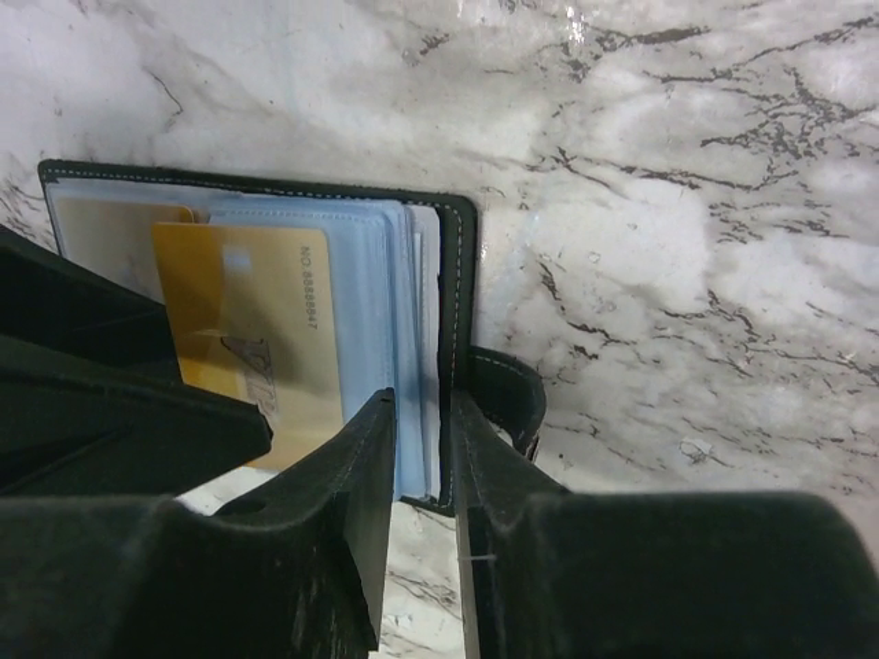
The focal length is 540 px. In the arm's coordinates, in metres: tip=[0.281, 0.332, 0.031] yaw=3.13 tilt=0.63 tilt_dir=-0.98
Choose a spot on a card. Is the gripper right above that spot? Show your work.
Card: at (249, 291)
Spot straight below the gripper: (435, 390)
Error right in the picture ≈ -0.055 m
Error up in the picture ≈ 0.027 m
Picture right, in the arm's axes = (cos(yaw), sin(yaw)) = (cos(3.13), sin(3.13)) = (-1.000, 0.012)
Picture up, in the arm's axes = (-sin(yaw), cos(yaw)) = (-0.012, -1.000)
Move = error right × picture right + error up × picture up = -0.055 × (-1.000, 0.012) + 0.027 × (-0.012, -1.000) = (0.055, -0.028) m
Target = tip + move = (0.281, 0.332) + (0.055, -0.028) = (0.336, 0.304) m
Length of the move = √(0.055² + (-0.028)²) = 0.062 m
Lined up (within 0.02 m)? 0.062 ≥ 0.02, so no
